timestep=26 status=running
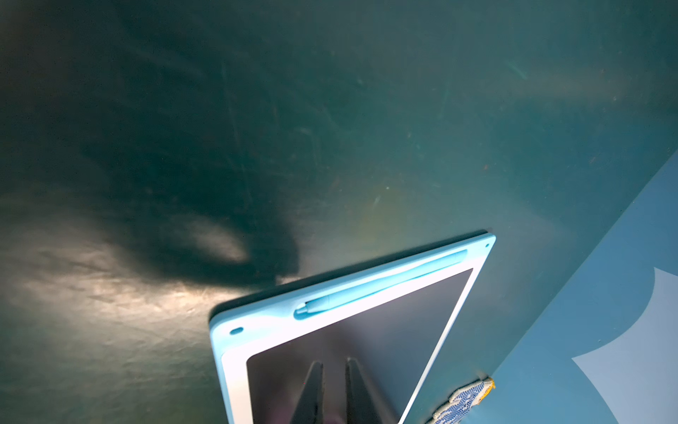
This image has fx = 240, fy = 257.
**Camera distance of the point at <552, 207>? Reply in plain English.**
Looks like 8 inches.

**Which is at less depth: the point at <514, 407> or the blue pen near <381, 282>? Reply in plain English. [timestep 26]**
That's the blue pen near <381, 282>.

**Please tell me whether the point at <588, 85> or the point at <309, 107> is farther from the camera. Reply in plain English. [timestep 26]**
The point at <588, 85> is the farther one.

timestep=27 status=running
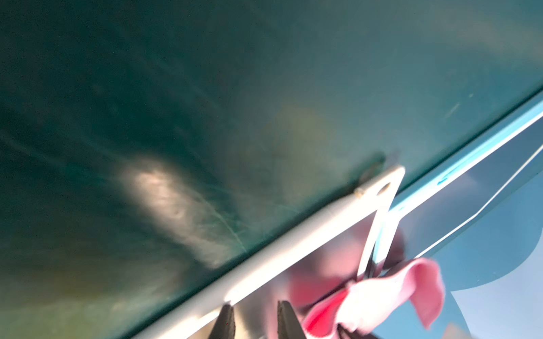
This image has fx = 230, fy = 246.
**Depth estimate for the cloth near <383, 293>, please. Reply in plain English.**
Looks like 9 inches.

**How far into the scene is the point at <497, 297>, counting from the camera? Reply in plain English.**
The camera is 20 inches from the point at <497, 297>.

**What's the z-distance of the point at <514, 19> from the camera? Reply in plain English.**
About 3 inches.

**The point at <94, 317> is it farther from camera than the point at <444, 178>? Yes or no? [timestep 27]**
No.

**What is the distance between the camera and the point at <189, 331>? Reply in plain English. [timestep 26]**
3 inches, roughly.

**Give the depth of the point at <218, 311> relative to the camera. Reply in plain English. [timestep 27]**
It's roughly 3 inches from the lens.

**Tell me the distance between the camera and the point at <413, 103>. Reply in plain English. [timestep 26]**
Looks like 3 inches.

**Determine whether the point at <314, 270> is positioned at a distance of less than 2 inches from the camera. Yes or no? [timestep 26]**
No.

